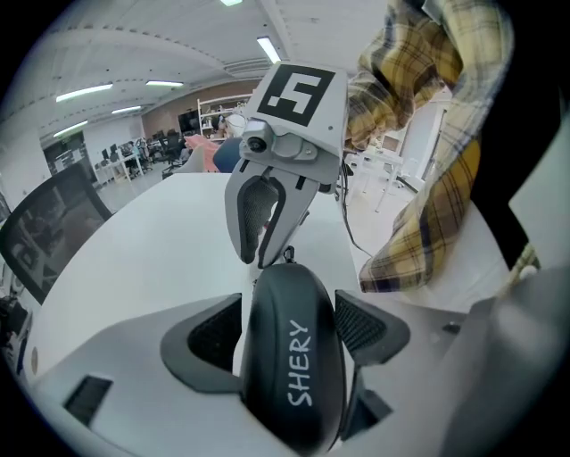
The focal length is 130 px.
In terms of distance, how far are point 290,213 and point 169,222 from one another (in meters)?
0.269

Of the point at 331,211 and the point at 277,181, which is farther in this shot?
the point at 331,211

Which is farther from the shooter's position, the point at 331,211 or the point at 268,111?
the point at 331,211

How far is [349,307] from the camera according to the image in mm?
83

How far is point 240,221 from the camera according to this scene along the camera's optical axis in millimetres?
137

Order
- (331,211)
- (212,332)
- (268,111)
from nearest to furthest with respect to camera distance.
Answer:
1. (212,332)
2. (268,111)
3. (331,211)

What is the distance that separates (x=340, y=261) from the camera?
0.196m

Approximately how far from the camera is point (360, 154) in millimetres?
1525

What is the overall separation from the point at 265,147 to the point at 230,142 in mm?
1264

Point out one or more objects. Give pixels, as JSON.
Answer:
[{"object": "black glasses case", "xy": [293, 356]}]

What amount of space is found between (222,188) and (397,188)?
3.958m

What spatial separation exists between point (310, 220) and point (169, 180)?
1.731 feet

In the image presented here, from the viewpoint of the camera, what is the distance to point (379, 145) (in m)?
1.578

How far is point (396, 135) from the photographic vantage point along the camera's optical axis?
9.440ft

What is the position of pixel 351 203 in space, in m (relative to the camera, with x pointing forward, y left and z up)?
(2.105, -1.106, 0.428)

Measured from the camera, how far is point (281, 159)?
119 millimetres

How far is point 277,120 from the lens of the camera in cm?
9.6

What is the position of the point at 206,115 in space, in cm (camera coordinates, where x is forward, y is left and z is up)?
(326.3, 257.3, 366.4)
